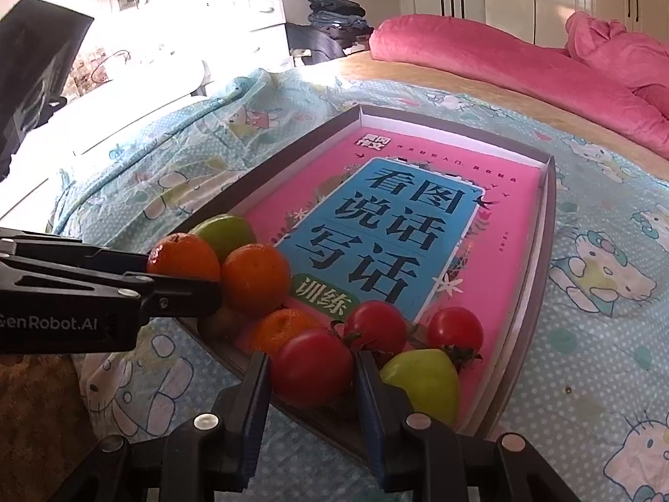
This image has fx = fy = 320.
will need to grip the tomato at (312, 366), how wide is it
[1] 30 mm
[2] 58 mm
1
At what distance from the camera does the tomato at (312, 366) appear?
[1] 108 mm
[2] 24 mm
[3] 50 mm
1
